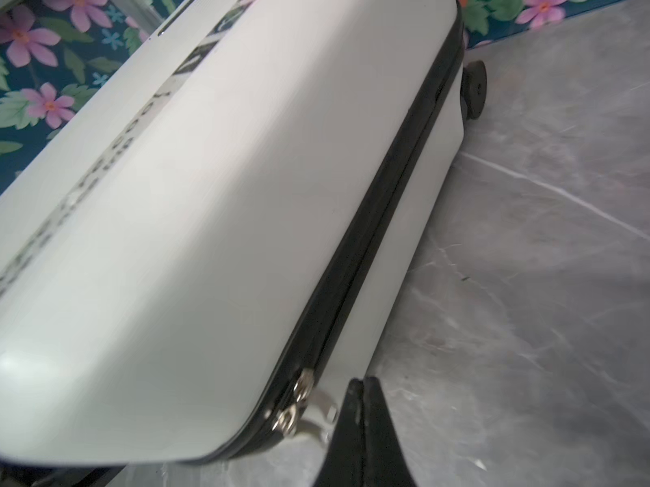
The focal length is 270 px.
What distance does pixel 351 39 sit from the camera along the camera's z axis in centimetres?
10.9

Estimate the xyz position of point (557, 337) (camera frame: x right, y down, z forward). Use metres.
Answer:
(0.170, 0.065, 0.180)

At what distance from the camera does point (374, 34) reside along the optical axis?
0.381 ft

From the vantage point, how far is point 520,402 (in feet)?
0.584

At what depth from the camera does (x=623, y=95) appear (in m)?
0.224

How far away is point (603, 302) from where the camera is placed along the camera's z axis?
0.172 m

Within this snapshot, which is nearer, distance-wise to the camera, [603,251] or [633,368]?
[633,368]

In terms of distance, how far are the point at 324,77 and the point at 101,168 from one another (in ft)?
0.299

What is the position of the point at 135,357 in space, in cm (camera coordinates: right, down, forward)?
(-5.0, 2.9, 8.2)

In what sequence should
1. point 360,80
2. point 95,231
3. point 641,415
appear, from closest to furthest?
1. point 95,231
2. point 360,80
3. point 641,415

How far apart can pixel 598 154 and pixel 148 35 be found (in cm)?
86.8

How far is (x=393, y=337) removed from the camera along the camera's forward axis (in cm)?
25.3

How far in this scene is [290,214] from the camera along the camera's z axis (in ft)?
0.338

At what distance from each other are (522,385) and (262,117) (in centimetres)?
22.9

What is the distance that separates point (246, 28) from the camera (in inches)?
4.64

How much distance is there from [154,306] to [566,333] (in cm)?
24.5

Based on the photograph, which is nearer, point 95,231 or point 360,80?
point 95,231

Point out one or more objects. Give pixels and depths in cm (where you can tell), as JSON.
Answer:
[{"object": "zipper pulls", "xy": [295, 400], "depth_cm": 13.2}, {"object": "black luggage wheel", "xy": [476, 86]}]
